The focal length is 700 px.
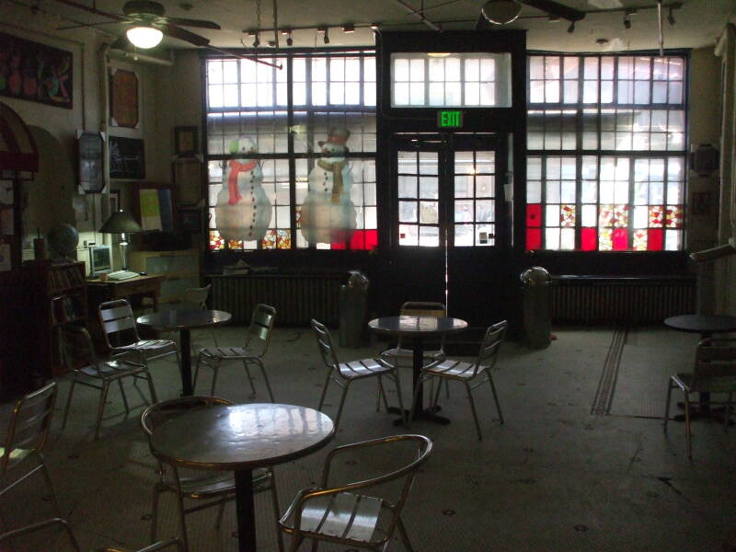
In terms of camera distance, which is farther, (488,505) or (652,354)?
(652,354)

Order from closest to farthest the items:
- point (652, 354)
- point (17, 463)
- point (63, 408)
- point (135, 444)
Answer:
point (17, 463)
point (135, 444)
point (63, 408)
point (652, 354)

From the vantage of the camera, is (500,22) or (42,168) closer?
(500,22)

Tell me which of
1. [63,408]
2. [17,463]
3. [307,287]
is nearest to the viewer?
[17,463]

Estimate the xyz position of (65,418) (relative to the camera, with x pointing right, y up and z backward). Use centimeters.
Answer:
(-236, -111, -545)

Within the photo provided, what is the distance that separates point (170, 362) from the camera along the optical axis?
7.86 m

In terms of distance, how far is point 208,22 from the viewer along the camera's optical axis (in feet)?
21.2

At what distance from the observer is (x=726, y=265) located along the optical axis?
854cm

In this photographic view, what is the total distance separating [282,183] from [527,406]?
546 cm

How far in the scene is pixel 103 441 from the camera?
525 cm

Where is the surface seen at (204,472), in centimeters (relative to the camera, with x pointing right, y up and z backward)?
(-101, -122, -432)

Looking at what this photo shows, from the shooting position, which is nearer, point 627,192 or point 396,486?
point 396,486

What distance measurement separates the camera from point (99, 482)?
4.48 meters

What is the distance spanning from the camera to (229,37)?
927cm

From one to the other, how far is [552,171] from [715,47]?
2.72 meters

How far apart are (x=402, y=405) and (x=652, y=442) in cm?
193

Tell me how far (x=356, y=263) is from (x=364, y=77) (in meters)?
2.66

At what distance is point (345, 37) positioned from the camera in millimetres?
9336

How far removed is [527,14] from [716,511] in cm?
608

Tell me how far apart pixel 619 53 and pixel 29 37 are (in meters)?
7.70

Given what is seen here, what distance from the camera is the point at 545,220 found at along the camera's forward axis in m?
10.1

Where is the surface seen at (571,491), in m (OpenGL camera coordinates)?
(1.25, -1.32, -4.27)

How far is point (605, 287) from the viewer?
9828mm
